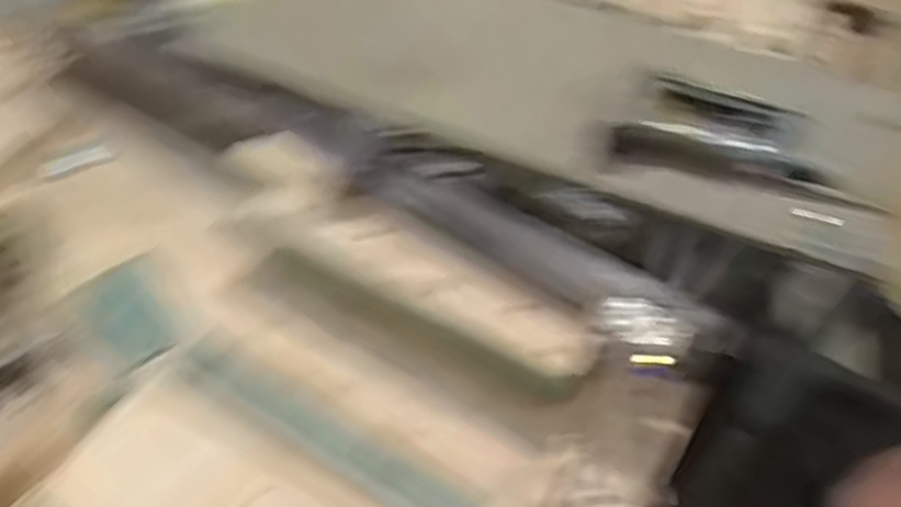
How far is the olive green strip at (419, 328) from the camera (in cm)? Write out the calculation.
Opposite edges: (261, 267), (567, 400)
True span ≈ 34.9 cm
Apparent span = √((567 − 261)² + (400 − 267)²) = 334 px
Focal length ≈ 730 px
Distance from the camera = focal length × true span / apparent span = 730 × 34.9 / 334 = 76.3 cm
